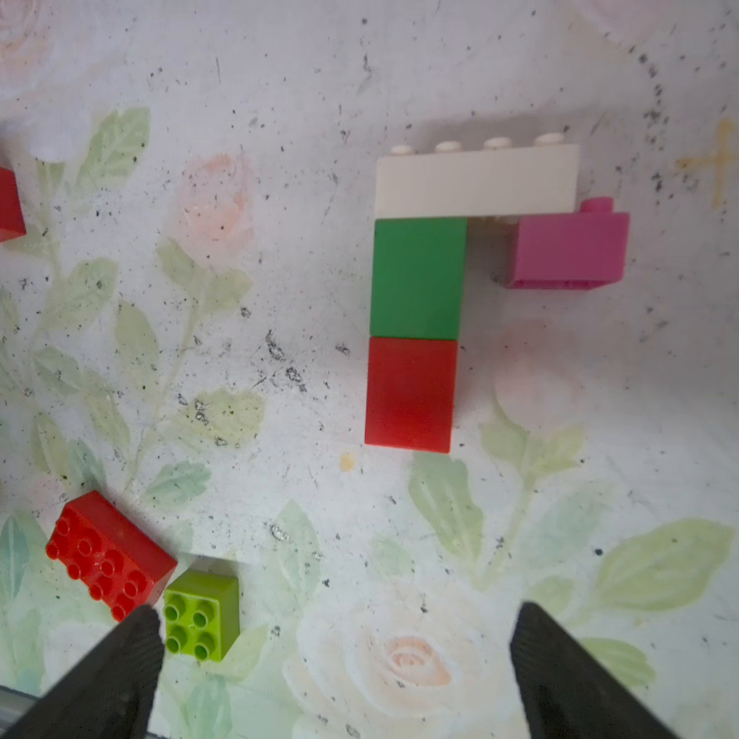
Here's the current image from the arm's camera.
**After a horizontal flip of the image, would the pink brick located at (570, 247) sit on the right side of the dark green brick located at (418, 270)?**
no

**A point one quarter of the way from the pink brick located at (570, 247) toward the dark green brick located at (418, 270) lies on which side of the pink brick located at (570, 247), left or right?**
left

